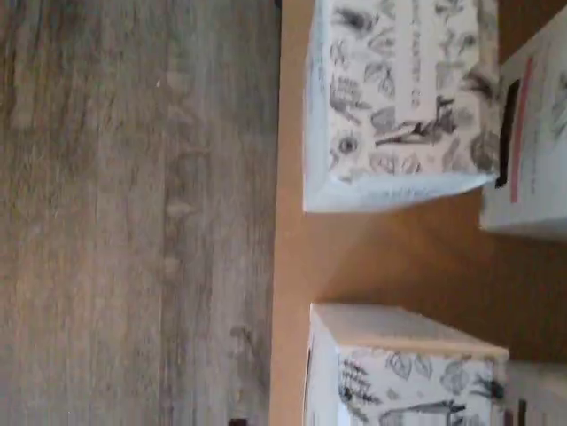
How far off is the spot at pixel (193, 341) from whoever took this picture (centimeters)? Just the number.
44.3
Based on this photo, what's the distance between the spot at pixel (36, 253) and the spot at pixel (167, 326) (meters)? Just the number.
0.122
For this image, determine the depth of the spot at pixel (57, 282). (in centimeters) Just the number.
43.9
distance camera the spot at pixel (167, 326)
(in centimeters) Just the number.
44.2
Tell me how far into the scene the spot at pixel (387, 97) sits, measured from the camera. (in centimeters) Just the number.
19.7
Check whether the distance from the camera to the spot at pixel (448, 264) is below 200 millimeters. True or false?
False.
